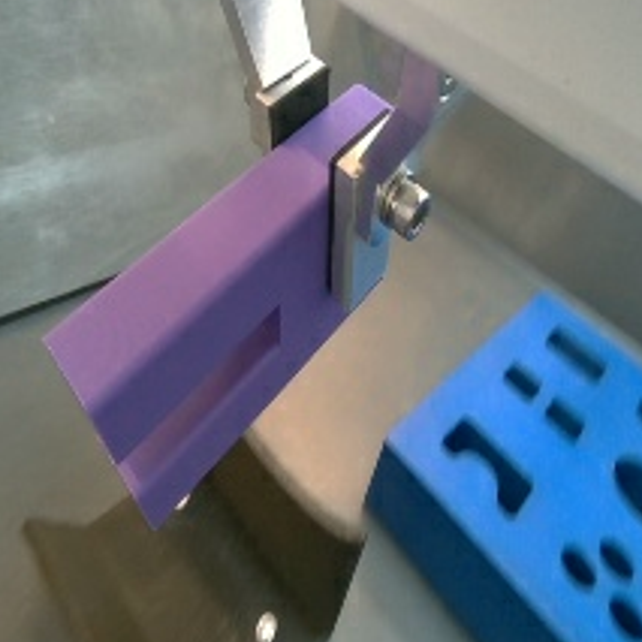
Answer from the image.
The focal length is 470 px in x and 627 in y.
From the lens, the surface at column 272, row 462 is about 0.240 m away.
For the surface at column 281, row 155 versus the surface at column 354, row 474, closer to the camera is the surface at column 281, row 155.
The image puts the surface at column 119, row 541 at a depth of 0.248 m.
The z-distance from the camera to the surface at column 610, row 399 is 0.346 m.
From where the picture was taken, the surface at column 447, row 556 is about 0.264 m away.
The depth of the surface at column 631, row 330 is 0.495 m.
